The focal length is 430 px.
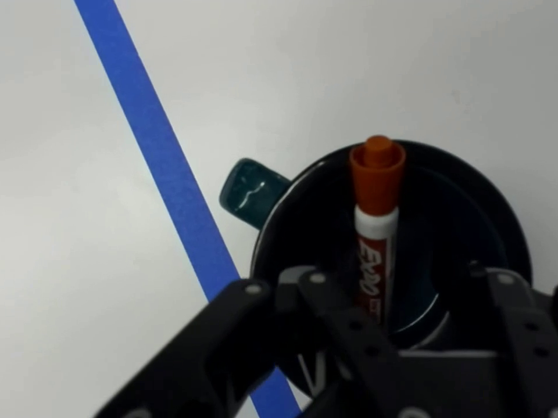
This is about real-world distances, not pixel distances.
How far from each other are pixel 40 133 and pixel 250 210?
0.182 meters

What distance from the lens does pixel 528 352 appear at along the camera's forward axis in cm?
8.4

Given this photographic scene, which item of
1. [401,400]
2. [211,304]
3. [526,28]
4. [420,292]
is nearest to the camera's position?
[401,400]

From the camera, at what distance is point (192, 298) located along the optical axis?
0.262 m

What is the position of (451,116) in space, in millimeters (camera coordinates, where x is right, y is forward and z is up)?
(102, 247, 55)

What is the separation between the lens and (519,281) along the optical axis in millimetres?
120

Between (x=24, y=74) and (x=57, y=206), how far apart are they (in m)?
0.090

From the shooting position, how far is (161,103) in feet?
0.895

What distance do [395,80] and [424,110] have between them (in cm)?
2.5

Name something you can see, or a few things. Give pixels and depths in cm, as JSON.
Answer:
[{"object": "marker", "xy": [378, 231], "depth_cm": 15.8}]

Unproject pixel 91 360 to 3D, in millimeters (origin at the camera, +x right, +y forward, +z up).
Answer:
(-114, 268, -93)

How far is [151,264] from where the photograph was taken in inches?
10.51

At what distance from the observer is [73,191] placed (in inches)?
10.91

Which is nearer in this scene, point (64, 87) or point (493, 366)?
point (493, 366)

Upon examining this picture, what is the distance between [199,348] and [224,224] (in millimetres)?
168

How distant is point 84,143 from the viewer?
278 mm

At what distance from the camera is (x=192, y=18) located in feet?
0.897

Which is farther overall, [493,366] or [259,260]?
[259,260]
